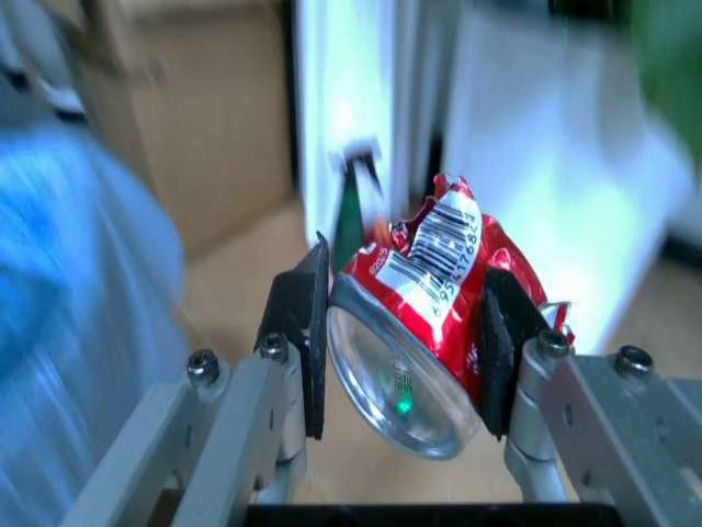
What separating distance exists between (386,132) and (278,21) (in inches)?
11.96

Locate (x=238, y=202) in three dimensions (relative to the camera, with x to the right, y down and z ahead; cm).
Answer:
(-25.8, -11.6, 85.2)

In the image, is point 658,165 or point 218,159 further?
point 218,159

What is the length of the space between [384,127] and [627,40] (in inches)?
16.37

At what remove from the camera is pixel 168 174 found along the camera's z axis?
710 millimetres

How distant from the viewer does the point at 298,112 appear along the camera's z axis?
2.803 ft

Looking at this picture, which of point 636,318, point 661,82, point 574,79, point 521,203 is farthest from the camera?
point 636,318

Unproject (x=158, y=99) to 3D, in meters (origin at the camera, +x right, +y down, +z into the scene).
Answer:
(-0.346, -0.232, 0.650)

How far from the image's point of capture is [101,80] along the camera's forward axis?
65.3cm

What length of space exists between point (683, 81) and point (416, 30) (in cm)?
47.5

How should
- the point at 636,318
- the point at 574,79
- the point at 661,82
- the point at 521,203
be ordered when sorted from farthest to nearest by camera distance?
the point at 636,318 → the point at 521,203 → the point at 574,79 → the point at 661,82

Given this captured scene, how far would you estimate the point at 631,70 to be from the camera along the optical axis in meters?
0.37

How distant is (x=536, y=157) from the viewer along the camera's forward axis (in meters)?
0.45

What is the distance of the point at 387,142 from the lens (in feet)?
2.38

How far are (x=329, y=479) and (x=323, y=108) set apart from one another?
1.695ft

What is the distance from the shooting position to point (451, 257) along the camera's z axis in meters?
0.12

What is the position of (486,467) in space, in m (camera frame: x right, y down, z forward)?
(0.210, 0.223, 0.520)

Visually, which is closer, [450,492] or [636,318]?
[450,492]

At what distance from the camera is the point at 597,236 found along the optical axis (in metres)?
0.47

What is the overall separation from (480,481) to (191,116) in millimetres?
708

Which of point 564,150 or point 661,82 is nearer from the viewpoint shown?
point 661,82

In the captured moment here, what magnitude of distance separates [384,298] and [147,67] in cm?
67.8

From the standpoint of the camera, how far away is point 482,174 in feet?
1.71
